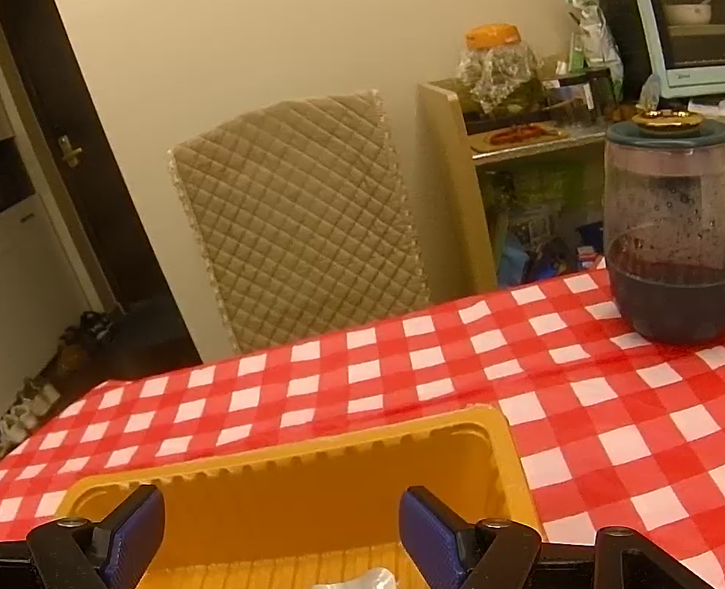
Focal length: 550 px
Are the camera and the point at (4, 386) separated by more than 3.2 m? No
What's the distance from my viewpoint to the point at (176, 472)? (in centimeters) 30.1 cm
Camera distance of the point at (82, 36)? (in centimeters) 112.2 cm
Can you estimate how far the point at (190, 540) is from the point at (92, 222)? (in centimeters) 306.8 cm
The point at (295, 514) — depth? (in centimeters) 29.5 cm
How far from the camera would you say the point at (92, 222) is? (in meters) 2.948 m
